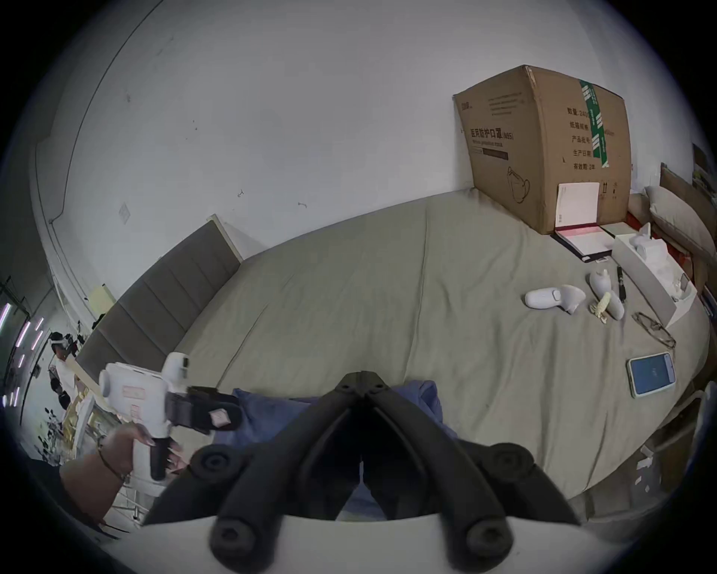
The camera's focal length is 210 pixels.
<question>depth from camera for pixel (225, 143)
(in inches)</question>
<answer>It's 33.8 in away.</answer>
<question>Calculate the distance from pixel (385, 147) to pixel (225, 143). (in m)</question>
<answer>roughly 0.890 m</answer>
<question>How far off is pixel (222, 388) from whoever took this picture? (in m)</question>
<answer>Approximately 0.434 m.</answer>
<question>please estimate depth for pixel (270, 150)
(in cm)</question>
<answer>The camera is 90.1 cm from pixel (270, 150).</answer>
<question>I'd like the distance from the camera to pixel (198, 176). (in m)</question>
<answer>0.966 m.</answer>
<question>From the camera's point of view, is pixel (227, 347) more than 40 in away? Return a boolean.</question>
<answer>false</answer>
